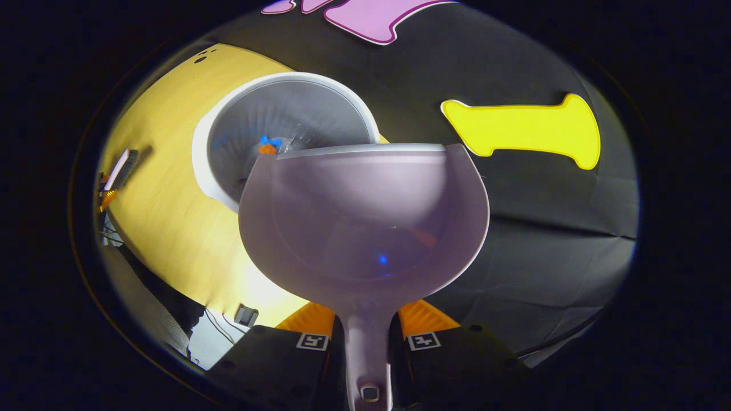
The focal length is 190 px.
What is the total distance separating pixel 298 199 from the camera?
0.17 meters

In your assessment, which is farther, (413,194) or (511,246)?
(511,246)

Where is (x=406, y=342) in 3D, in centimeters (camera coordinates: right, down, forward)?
(1.9, 7.1, 6.3)

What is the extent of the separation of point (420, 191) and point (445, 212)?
0.109ft

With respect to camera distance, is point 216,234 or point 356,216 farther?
point 216,234

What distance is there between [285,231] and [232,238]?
0.28 metres

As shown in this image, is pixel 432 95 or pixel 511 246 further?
pixel 511 246

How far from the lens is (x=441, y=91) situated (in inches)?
8.91

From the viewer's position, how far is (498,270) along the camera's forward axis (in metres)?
0.50

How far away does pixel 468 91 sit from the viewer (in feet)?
0.64

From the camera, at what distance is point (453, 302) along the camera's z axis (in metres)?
0.54

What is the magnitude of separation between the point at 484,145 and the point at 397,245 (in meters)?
0.31

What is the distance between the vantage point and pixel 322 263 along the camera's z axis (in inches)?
6.08

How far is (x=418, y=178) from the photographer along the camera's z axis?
0.544 feet

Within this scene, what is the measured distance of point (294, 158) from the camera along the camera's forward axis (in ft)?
0.55

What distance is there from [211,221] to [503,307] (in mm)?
961

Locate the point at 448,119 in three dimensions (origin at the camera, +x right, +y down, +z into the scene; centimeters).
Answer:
(15.4, -19.6, 28.1)

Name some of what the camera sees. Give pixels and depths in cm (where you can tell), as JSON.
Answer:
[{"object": "tabletop", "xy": [165, 193]}, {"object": "dustpan", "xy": [366, 222], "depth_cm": 17.2}]
